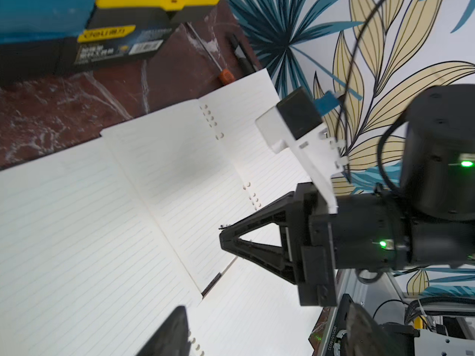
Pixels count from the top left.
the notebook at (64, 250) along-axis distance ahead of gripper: 11.2 centimeters.
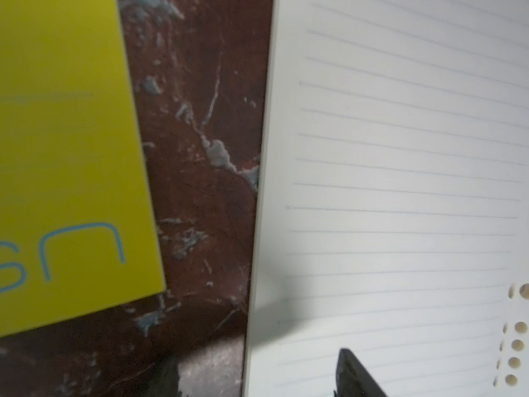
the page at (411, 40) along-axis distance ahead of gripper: 6.2 centimeters.
